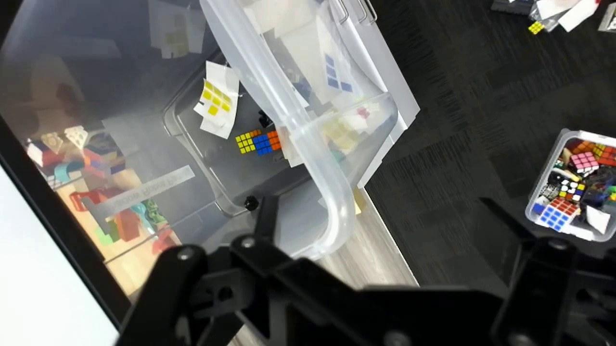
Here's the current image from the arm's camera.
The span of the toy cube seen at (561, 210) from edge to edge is 10 cm.
